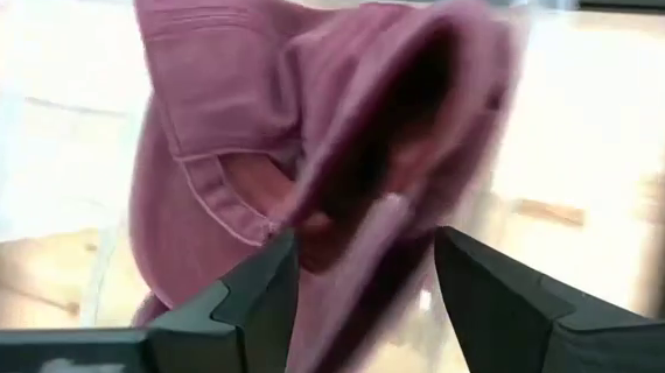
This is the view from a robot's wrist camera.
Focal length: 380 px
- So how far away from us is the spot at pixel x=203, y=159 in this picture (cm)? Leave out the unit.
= 17.0
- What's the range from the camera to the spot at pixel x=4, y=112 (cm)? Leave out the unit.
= 44.7
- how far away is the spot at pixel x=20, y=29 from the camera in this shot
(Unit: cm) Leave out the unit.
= 44.1
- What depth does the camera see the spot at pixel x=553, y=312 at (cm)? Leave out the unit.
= 6.1
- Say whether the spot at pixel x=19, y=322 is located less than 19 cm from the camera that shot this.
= Nope.
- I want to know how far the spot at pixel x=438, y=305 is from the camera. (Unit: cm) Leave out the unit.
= 29.0
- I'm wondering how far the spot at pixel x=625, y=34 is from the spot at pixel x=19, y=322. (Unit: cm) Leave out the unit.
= 63.6
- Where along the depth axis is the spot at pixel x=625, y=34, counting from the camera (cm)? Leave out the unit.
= 25.8
